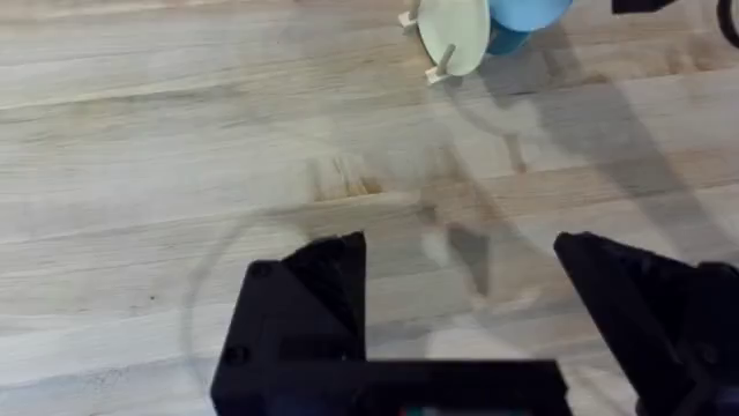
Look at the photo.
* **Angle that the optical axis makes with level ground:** 83 deg
